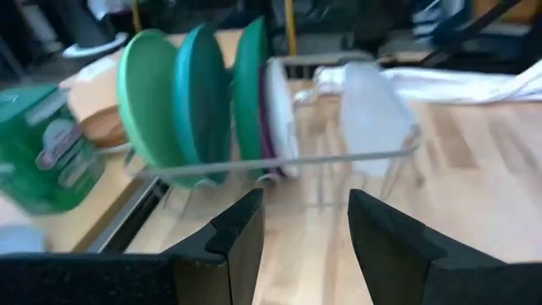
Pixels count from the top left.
(1) Depth estimate for the spot at pixel column 441, row 98, please. I need it in cm. Just the number.
Solution: 63.2
(2) How much further away from here is the spot at pixel column 305, row 132 than the spot at pixel column 412, row 288? I need it in cm. Just the number.
Solution: 54.9
(3) Compute the norm of the vector from the spot at pixel column 376, row 247 to the spot at pixel column 147, row 141. I need it in cm. Just the number.
Solution: 31.8
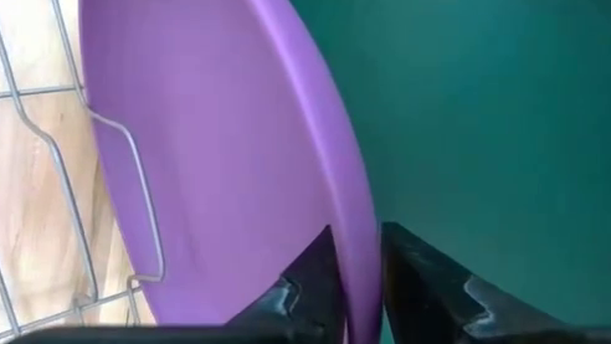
(4) Depth estimate for the spot at pixel column 355, row 273, please. I need it in cm. Just the number.
Solution: 8.0
(5) How much further away from here is the spot at pixel column 6, row 268 than the spot at pixel column 190, row 50? I need it in cm. Just the number.
Solution: 7.7
(6) Compute the norm of the vector from the spot at pixel column 6, row 268 to the spot at pixel column 121, row 196. I need it in cm. Just the number.
Solution: 7.3
